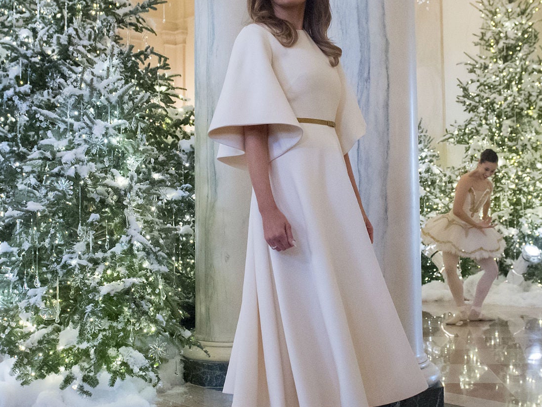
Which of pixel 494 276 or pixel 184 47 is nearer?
pixel 494 276

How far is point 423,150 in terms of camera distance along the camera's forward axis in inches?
454

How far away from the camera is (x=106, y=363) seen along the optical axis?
14.3 ft

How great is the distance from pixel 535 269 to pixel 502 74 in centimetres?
290

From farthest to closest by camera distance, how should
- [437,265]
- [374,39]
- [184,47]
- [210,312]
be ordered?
[184,47], [437,265], [210,312], [374,39]

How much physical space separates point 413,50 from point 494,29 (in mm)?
7912

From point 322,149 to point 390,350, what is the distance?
0.75 m

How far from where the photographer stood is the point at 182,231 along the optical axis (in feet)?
16.8

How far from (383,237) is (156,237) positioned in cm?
140

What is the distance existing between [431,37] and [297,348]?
41.4 ft

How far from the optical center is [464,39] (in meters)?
13.9

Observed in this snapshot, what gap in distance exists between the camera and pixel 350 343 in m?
2.63

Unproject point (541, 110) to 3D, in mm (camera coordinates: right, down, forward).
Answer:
(3899, -1352, 11161)

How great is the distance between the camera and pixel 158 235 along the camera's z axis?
4.66 metres

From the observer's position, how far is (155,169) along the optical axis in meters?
5.34

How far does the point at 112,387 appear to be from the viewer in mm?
4444

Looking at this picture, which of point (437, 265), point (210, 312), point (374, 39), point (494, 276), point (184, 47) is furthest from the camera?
point (184, 47)

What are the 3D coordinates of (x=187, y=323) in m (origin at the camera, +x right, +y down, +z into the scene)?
(-0.63, 0.89, 5.74)

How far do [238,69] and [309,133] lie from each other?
1.13 ft

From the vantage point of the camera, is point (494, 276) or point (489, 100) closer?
point (494, 276)

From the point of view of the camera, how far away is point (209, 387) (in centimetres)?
485

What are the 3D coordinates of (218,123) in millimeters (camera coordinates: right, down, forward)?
(-186, -284, 2685)

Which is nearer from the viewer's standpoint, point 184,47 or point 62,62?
point 62,62
